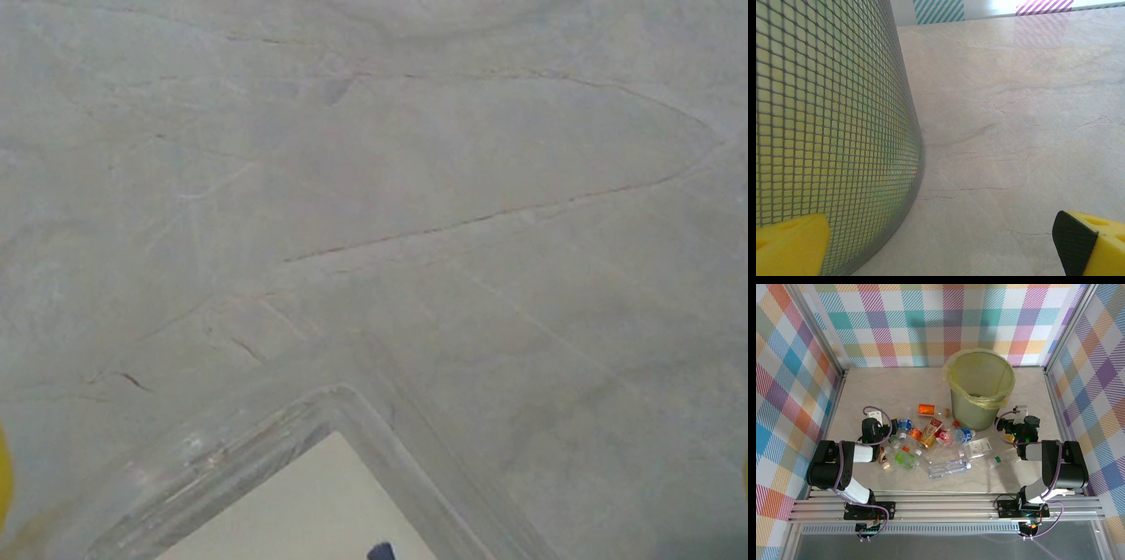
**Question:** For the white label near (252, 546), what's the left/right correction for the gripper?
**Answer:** Left 1.3cm

